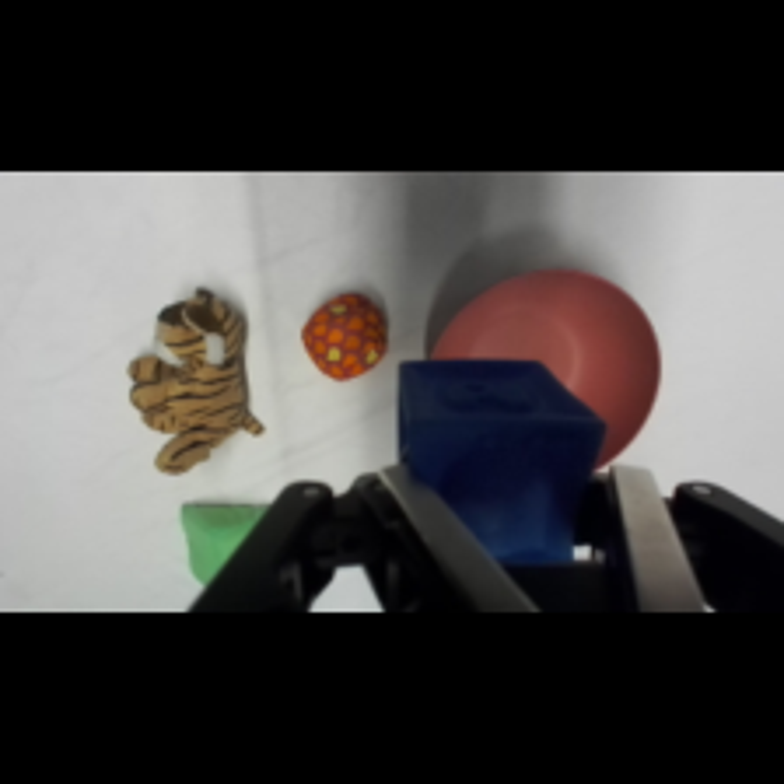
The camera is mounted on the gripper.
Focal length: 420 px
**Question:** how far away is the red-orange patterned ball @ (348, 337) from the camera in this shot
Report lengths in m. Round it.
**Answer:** Depth: 0.32 m.

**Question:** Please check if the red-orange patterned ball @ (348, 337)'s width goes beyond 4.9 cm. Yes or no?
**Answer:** Yes

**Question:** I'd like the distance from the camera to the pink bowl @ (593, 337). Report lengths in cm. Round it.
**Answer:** About 35 cm.

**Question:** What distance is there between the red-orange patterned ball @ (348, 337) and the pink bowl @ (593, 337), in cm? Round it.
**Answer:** The distance is about 20 cm.

